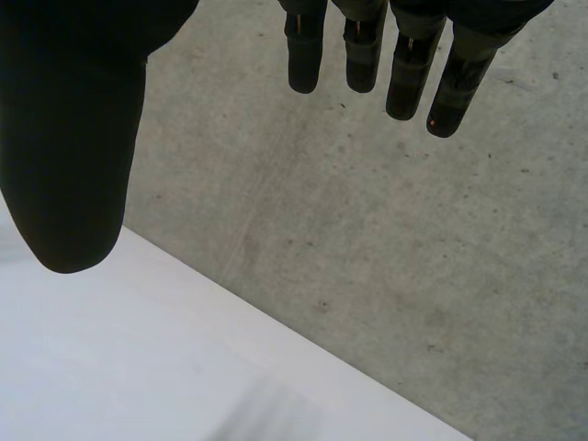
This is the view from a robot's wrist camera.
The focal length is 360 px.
sensor-to-point at x=171, y=299 distance: 61.0cm
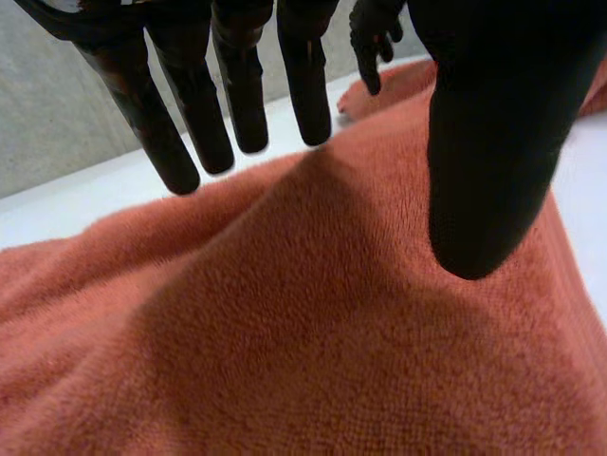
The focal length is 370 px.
sensor-to-point at x=29, y=192 distance: 57.8cm
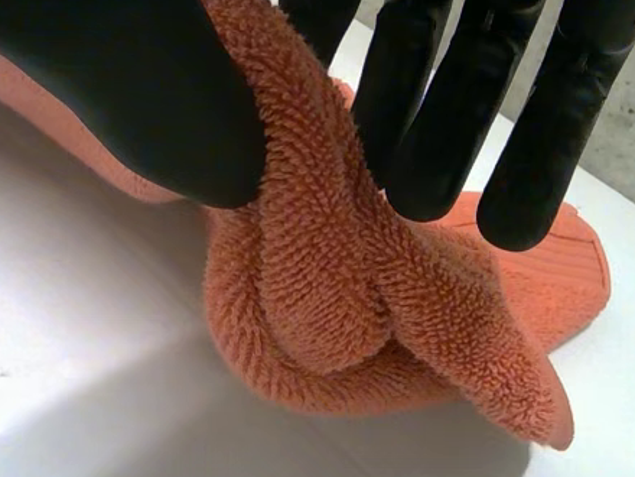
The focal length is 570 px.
sensor-to-point at x=603, y=132 distance: 60.6cm
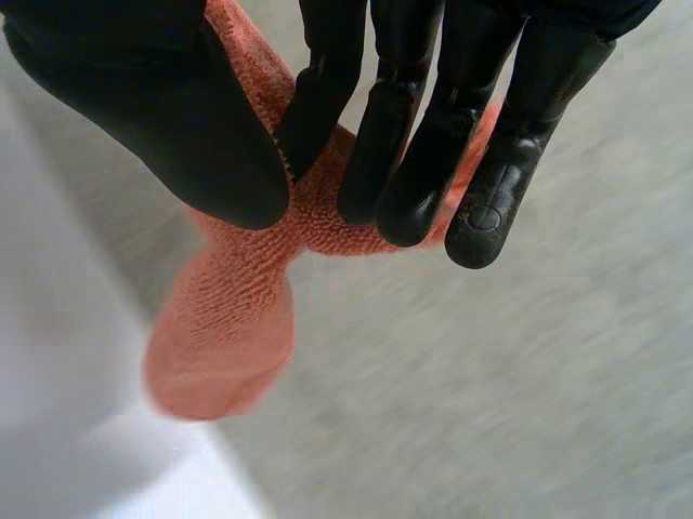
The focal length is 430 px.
sensor-to-point at x=103, y=233 distance: 66.3cm
